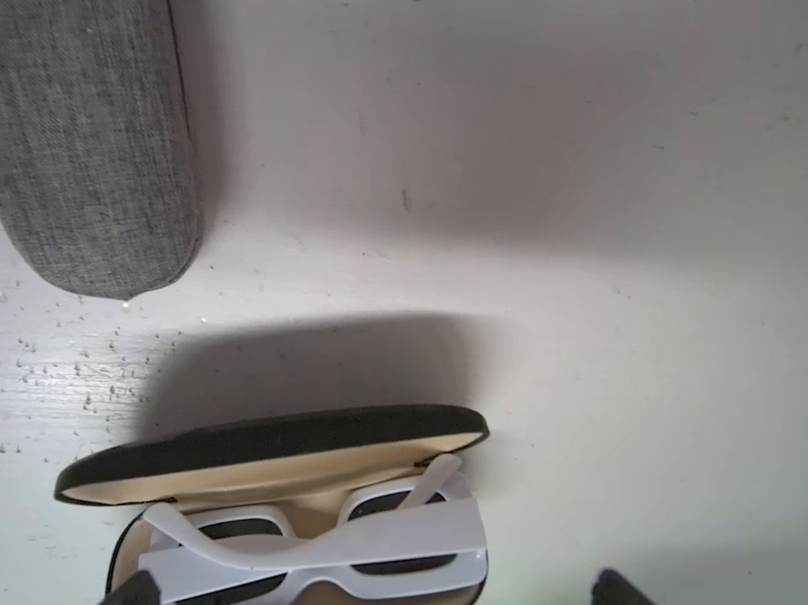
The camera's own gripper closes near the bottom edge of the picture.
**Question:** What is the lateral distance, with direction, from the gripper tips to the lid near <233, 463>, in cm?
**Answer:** left by 4.9 centimetres

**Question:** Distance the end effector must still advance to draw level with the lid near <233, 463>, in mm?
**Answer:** 57 millimetres

